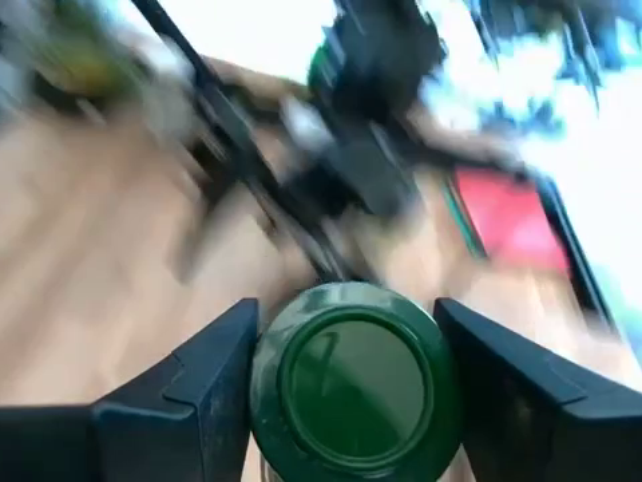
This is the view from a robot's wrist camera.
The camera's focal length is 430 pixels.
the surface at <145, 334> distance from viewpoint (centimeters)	37
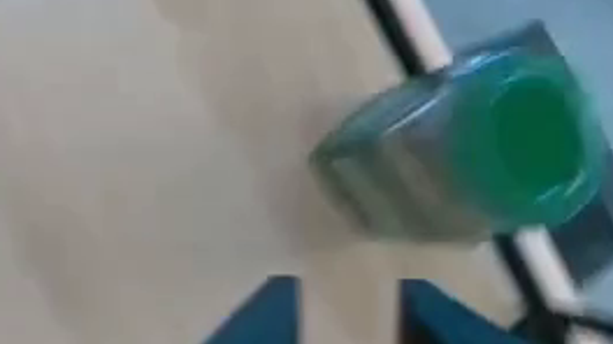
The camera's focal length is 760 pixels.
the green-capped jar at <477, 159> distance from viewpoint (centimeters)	18
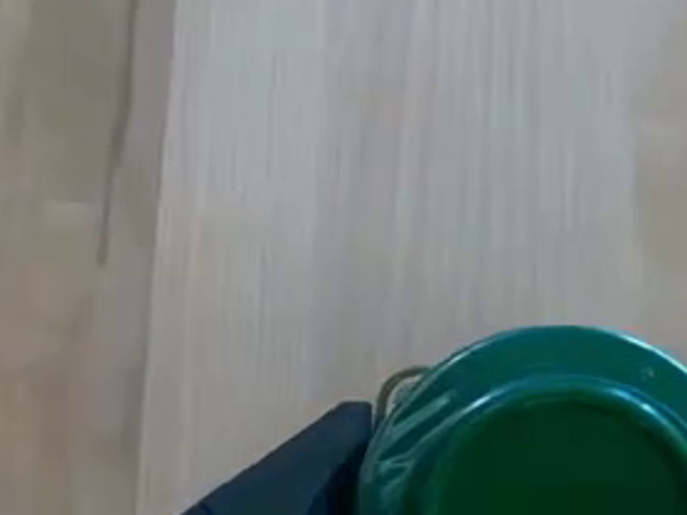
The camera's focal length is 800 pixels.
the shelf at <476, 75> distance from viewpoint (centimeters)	22
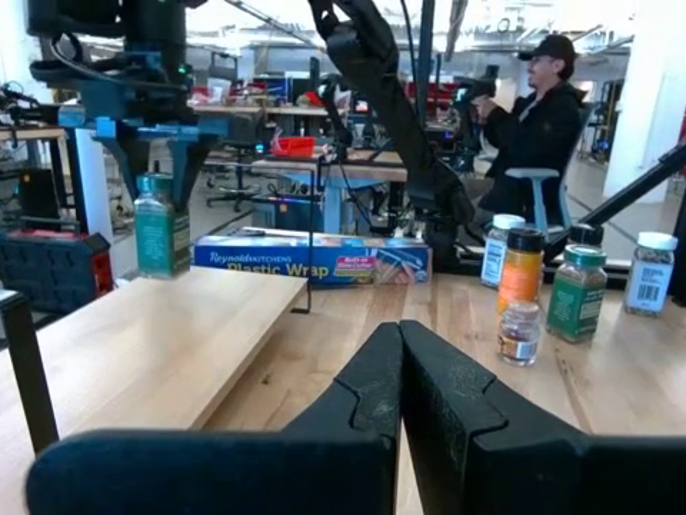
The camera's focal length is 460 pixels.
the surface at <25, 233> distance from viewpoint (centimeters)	239
